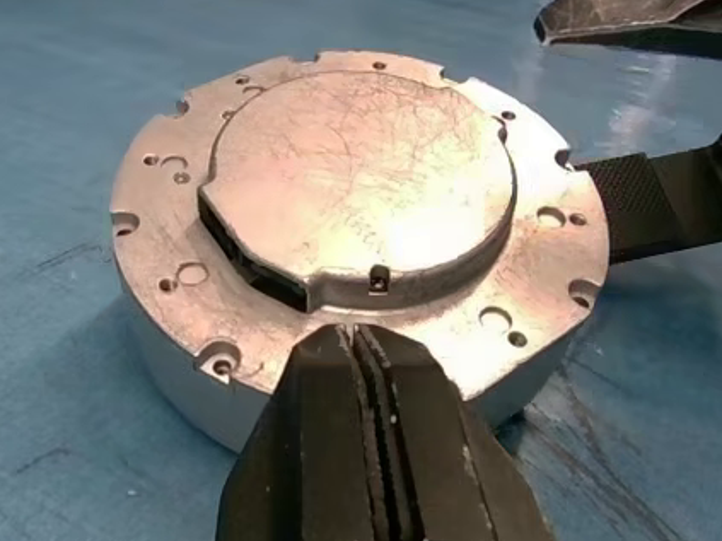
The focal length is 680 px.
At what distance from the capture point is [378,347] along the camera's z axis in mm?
96

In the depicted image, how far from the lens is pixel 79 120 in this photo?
0.239 meters

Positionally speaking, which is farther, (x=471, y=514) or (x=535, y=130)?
(x=535, y=130)

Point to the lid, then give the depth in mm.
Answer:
(359, 166), 130 mm

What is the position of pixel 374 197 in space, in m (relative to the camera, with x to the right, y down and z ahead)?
(0.002, -0.013, 0.125)

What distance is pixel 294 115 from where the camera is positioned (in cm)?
13.8

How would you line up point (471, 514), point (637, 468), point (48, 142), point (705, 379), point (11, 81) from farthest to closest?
point (11, 81), point (48, 142), point (705, 379), point (637, 468), point (471, 514)

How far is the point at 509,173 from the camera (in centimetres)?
13.4

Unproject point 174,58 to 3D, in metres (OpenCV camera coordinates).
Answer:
(-0.087, -0.099, 0.311)

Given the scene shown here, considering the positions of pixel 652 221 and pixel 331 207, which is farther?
pixel 652 221

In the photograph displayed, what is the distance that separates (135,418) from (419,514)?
0.082m

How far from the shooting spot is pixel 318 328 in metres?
0.115

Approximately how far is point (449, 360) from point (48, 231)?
121 millimetres

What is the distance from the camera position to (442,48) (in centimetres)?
38.9

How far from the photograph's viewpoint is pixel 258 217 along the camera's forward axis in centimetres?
12.0

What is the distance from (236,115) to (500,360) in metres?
0.072

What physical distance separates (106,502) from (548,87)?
0.307 meters

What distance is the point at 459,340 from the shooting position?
11.6cm
